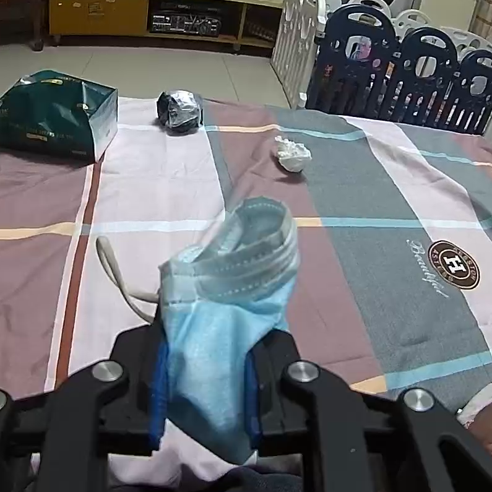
Suppose a pointer is wrongly resting on the white crumpled tissue instead of the dark crumpled foil ball. To fix it, should it slide right or left in the picture?
Left
Which side edge of the image does the dark crumpled foil ball fail to be nearer to than the green tissue pack, right or left?
Left
If you sort the green tissue pack and the crumpled blue face mask by negative x ascending, which is at index 0, the crumpled blue face mask or the green tissue pack?
The crumpled blue face mask
